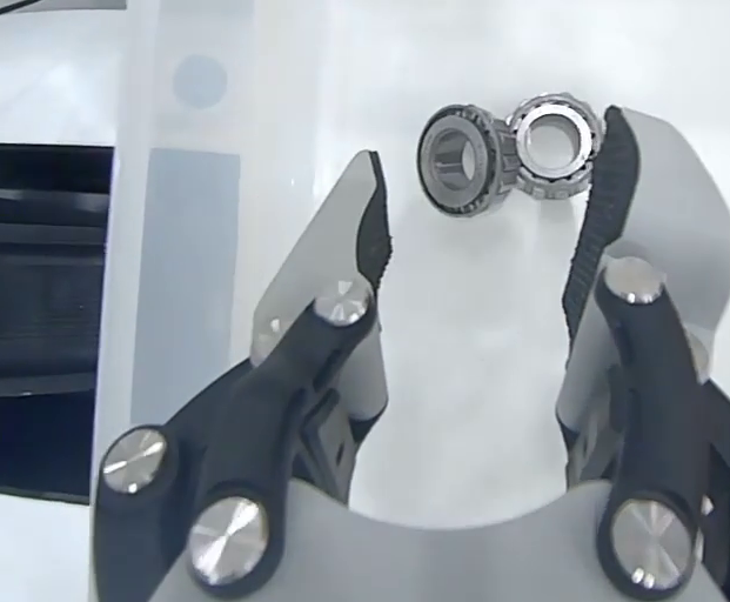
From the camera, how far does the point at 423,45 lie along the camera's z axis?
0.200 meters

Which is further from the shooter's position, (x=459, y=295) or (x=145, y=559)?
(x=459, y=295)

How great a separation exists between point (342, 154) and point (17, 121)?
0.453 metres

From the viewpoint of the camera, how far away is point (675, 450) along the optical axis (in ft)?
0.221

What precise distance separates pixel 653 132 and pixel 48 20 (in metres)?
0.603

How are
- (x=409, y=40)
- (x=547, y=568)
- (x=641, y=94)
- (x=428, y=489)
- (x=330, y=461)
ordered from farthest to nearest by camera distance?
1. (x=428, y=489)
2. (x=409, y=40)
3. (x=641, y=94)
4. (x=330, y=461)
5. (x=547, y=568)

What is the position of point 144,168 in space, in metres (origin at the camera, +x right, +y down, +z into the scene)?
(-0.050, -0.030, 0.134)

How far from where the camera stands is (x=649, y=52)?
0.570 feet

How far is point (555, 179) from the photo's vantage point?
179 millimetres

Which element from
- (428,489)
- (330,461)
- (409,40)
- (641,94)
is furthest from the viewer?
(428,489)

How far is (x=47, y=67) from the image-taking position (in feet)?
1.723

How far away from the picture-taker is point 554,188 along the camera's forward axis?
0.602 ft

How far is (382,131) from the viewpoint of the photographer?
21.0 cm

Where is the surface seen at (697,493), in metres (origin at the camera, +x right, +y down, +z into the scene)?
(0.038, 0.022, 0.065)

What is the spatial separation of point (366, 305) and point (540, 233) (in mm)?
123

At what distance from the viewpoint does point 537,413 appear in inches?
8.13

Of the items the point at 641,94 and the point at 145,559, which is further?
the point at 641,94

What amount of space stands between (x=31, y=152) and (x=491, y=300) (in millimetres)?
496

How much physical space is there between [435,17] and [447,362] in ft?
0.425

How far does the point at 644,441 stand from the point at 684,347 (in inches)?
0.68

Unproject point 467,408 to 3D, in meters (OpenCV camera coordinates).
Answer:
(0.036, 0.038, 0.214)

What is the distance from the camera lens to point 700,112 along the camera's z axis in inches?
6.75

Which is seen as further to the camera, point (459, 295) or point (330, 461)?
point (459, 295)
